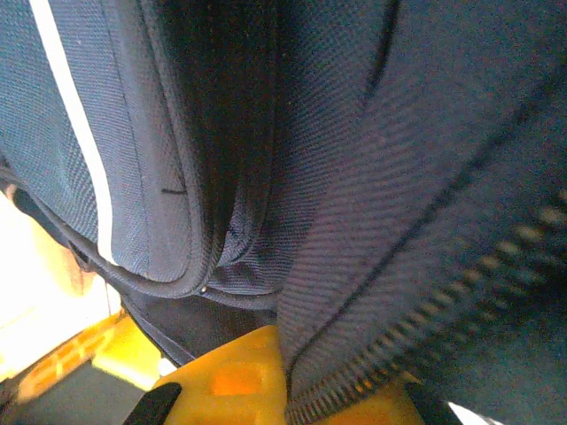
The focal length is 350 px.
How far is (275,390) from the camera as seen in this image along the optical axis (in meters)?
0.062

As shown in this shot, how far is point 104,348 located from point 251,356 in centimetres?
12.4

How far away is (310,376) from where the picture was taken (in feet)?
0.206

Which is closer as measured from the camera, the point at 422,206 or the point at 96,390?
the point at 422,206

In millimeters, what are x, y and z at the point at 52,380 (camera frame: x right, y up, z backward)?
(-104, -74, -157)

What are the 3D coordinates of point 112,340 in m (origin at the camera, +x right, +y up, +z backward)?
(-0.082, -0.060, -0.168)

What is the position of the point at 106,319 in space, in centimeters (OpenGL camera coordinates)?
(-9.8, -5.7, -19.2)

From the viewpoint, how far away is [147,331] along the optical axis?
0.179 metres

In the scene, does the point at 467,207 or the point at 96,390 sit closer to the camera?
the point at 467,207

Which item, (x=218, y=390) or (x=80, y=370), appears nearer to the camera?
(x=218, y=390)

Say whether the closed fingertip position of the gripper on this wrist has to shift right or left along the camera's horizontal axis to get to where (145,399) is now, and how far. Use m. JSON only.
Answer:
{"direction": "left", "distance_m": 0.026}

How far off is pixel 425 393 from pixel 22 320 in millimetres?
973

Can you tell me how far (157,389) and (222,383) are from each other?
14 mm

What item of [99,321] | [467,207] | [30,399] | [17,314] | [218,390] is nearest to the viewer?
[467,207]

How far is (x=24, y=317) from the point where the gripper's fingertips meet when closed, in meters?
0.934

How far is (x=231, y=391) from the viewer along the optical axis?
0.071 meters

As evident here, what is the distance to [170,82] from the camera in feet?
0.231

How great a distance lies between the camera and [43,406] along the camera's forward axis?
0.146 meters

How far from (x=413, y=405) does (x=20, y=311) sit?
0.969 metres

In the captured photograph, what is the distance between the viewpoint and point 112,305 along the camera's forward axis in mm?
401

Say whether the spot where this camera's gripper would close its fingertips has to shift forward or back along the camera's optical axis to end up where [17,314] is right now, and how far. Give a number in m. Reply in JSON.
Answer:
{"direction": "forward", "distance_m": 0.690}

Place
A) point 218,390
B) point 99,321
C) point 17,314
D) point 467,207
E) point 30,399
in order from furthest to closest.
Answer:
point 17,314, point 99,321, point 30,399, point 218,390, point 467,207

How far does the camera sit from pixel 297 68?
0.257 ft

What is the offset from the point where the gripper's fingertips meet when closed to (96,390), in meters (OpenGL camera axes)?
(-0.086, -0.044, -0.063)

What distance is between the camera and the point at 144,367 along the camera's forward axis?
16.8 centimetres

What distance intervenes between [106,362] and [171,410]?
0.123 meters
